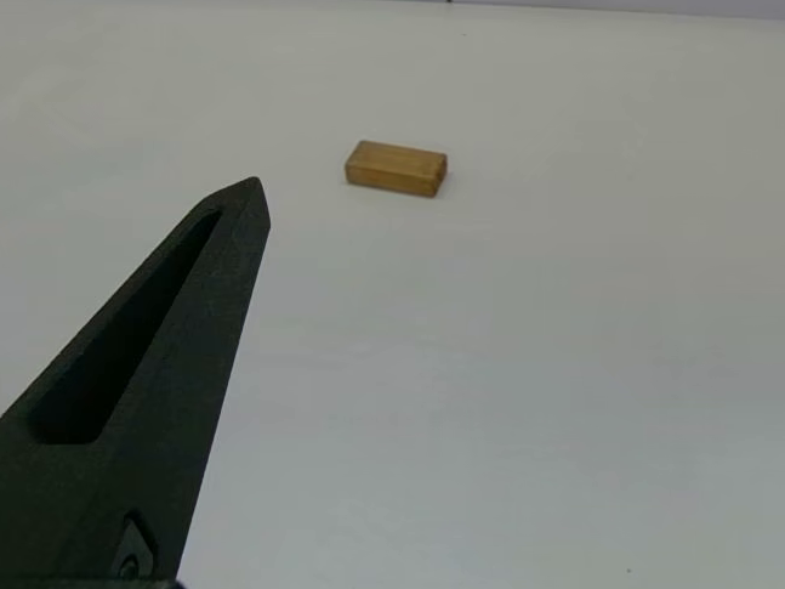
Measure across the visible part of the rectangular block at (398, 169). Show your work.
True size ≈ 6.3 cm
Endpoints: (346, 160), (444, 177)
Size in pixels = sqrt((444 - 346)^2 + (177 - 160)^2) = 99 px
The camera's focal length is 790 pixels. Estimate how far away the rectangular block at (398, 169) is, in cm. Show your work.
Distance from the camera = focal length * true size / size in pixels = 790 * 6.3 / 99 = 50.3 cm
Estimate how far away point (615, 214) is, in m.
0.474
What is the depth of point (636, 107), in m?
0.568
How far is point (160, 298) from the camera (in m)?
0.095
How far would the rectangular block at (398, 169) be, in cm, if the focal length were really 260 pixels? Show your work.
Distance from the camera = focal length * true size / size in pixels = 260 * 6.3 / 99 = 16.5 cm
